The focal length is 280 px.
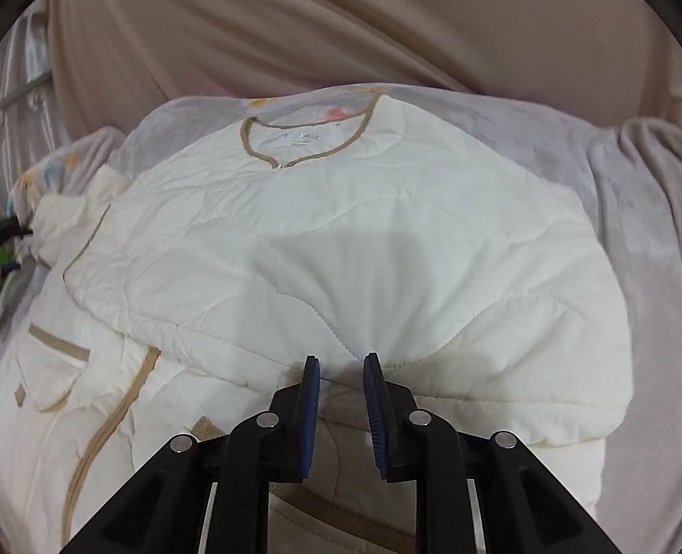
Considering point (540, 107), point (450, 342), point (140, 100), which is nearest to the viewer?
point (450, 342)

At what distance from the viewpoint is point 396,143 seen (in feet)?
0.718

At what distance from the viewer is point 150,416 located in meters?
0.095

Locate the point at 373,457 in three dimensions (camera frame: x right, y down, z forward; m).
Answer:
(0.013, 0.069, 0.093)

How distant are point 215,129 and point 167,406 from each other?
18.19 inches

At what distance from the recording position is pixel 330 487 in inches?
3.38

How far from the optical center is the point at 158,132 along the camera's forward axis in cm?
41.6

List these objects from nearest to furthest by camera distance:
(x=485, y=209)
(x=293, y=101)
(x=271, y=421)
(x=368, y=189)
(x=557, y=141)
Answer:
(x=271, y=421) → (x=485, y=209) → (x=368, y=189) → (x=557, y=141) → (x=293, y=101)

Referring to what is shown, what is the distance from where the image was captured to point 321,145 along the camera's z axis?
0.815 ft

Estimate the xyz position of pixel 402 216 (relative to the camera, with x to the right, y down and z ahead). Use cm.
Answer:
(3.8, -3.8, 17.1)

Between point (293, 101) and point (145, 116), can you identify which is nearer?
point (293, 101)

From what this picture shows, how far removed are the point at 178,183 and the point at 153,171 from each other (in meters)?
0.085

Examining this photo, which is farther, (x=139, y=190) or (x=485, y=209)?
(x=139, y=190)

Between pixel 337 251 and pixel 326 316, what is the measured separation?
0.144 ft

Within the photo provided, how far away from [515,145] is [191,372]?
0.351 m

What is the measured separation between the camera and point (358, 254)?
0.485 feet

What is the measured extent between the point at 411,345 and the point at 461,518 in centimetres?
7.3

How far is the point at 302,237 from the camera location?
0.166 meters

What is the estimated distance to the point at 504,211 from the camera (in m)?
0.162

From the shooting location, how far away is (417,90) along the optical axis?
34.3cm

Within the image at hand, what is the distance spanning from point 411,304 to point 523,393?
0.201ft

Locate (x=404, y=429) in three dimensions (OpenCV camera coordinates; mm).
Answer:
(18, 42, 70)

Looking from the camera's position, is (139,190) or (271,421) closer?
(271,421)
